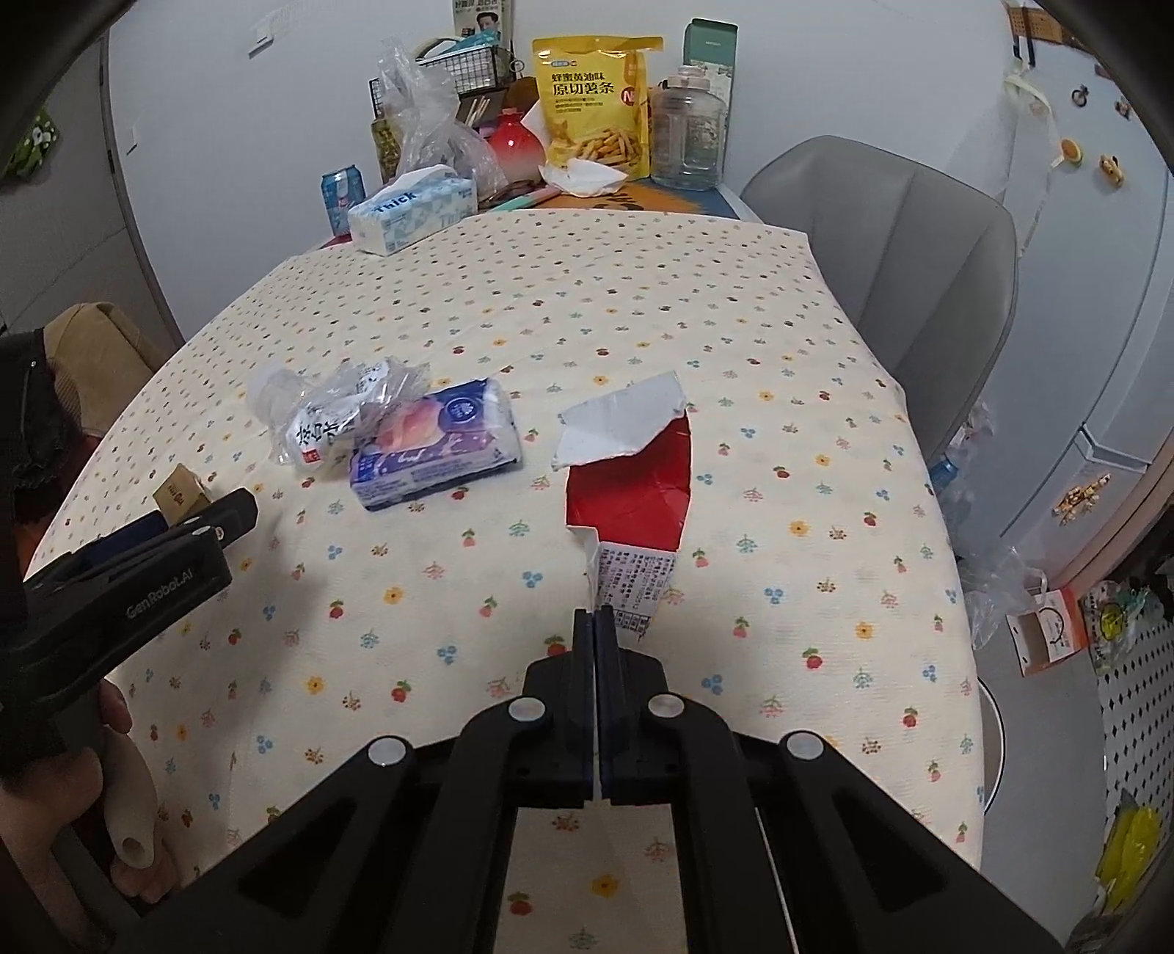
I need the width of the torn red-and-white carton at 625,442. [centimeters] 3.9 centimeters
Give me the range from the camera to the tissue box at 422,203. [centimeters] 40.4 centimeters
Can u tell how long the torn red-and-white carton at 625,442 is
[centimeters] 7.6 centimeters
Of the torn red-and-white carton at 625,442 and the soda can at 344,190, which one is farther from the camera? the soda can
